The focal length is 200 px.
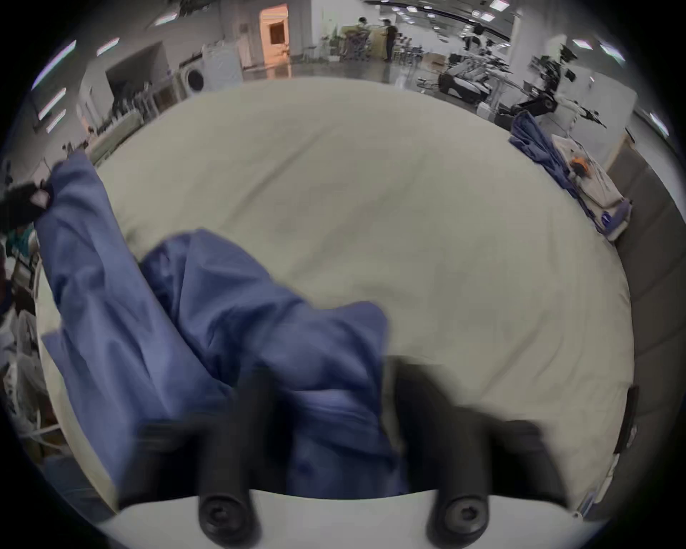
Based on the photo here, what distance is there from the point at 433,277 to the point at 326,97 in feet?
1.196

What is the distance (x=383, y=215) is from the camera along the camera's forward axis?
152 mm

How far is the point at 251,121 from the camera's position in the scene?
0.230m

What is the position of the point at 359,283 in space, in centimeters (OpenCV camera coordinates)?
(1.0, 0.6, 12.7)

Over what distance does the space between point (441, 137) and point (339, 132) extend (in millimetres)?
147

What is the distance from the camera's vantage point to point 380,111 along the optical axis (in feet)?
0.819

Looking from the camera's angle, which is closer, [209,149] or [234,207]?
[234,207]

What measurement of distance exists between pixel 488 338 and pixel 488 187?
0.583ft

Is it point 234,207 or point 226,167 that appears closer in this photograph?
point 234,207

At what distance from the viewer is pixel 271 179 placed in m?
0.167

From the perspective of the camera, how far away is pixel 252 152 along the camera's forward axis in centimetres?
18.9

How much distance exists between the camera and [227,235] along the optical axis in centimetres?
13.9

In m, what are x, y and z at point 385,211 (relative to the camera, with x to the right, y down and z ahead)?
(0.034, -0.050, 0.154)

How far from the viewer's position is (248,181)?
0.166 meters

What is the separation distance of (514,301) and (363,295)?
12.7cm

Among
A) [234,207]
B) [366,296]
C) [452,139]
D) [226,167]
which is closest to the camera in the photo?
[366,296]

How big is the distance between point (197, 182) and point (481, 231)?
28.8 centimetres

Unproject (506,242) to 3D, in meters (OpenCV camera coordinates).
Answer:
(0.155, -0.031, 0.151)

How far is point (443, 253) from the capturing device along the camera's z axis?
0.140 metres

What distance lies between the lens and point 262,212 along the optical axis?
0.488 ft

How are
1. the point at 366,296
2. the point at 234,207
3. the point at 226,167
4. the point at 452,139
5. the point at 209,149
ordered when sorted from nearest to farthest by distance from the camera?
the point at 366,296 < the point at 234,207 < the point at 226,167 < the point at 209,149 < the point at 452,139

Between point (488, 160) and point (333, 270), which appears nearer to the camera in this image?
point (333, 270)

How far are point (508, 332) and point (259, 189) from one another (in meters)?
0.235
